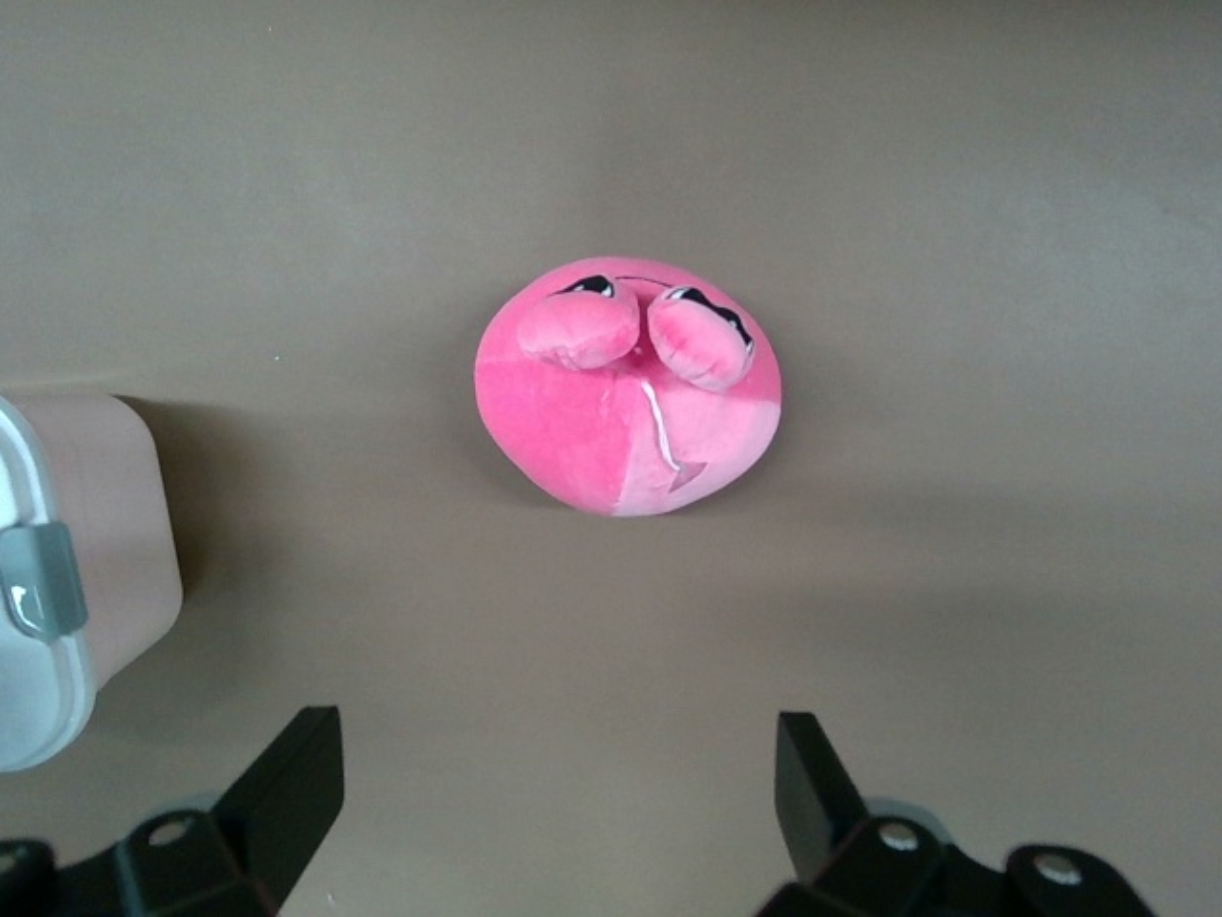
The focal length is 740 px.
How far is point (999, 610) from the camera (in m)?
0.540
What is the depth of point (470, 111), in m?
0.492
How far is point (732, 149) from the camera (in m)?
0.490
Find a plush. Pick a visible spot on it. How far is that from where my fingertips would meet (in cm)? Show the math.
Where the fingertips would meet: pixel (567, 730), depth ≈ 16.4 cm
Plush: pixel (631, 383), depth ≈ 38.1 cm
Forward = object depth - fingertip depth = 38.1 - 16.4 = 21.7 cm
Right of the fingertips ≈ 1.9 cm
Down from the fingertips ≈ -10.0 cm
Total distance = sqrt(forward^2 + right^2 + down^2) = sqrt(21.7^2 + 1.9^2 + (-10.0)^2) = 24.0 cm
